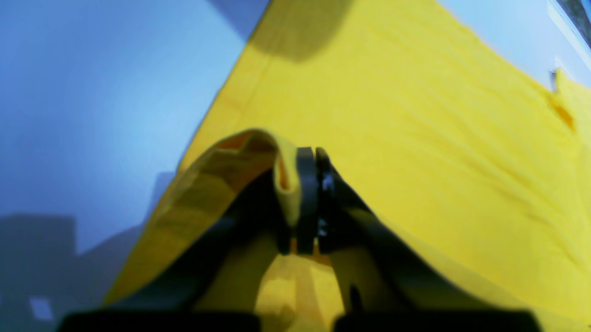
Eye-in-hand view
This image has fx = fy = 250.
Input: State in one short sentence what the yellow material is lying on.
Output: The yellow material is lying on a pale bluish surface.
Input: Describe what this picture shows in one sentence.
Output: A dark gripper is at a piece of yellow cloth, part of which is folded up at the gripper's tips, on a pale bluish surface.
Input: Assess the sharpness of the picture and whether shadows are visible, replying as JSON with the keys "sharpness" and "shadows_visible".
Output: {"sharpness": "somewhat blurry", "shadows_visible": true}
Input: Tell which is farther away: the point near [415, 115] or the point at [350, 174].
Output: The point near [415, 115].
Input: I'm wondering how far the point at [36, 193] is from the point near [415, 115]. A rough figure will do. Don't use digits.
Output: Twenty-eight centimetres.
